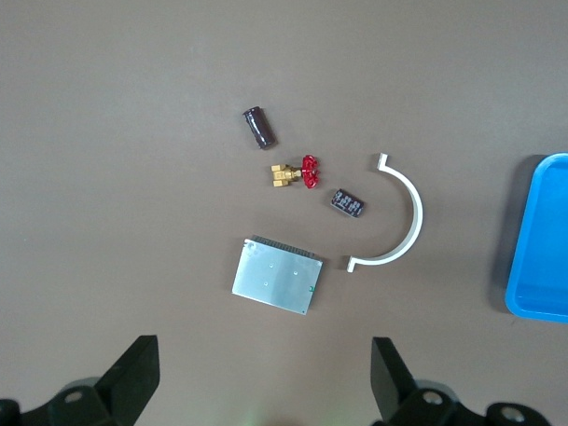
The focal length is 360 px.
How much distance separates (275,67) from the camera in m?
0.570

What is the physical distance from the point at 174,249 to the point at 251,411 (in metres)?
0.344

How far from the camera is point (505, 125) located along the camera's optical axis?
0.551 meters

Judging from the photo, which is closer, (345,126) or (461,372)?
(345,126)

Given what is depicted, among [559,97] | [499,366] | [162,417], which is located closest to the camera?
[559,97]

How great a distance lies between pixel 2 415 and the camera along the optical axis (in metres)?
0.095

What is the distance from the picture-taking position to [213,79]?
582 millimetres

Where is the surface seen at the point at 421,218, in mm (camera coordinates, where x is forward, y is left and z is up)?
(565, -215, -9)

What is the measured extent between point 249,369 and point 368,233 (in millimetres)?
335

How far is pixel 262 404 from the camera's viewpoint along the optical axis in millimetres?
675

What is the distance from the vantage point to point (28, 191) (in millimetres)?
646

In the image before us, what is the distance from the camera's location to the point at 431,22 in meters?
0.537

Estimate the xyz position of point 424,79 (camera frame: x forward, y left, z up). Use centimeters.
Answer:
(55.2, -21.5, 20.4)

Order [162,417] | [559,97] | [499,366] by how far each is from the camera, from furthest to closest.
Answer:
[162,417] → [499,366] → [559,97]

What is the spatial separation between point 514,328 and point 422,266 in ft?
0.634

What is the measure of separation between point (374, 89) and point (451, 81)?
116 mm

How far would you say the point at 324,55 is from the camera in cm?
56.0

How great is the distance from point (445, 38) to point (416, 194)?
0.235m

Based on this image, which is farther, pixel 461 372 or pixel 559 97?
pixel 461 372

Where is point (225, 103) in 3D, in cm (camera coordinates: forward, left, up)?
(58.7, 9.5, 17.6)

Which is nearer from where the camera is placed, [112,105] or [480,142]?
[480,142]

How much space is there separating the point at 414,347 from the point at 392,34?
51.6 centimetres

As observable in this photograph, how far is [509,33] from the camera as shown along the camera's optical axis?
0.529 metres
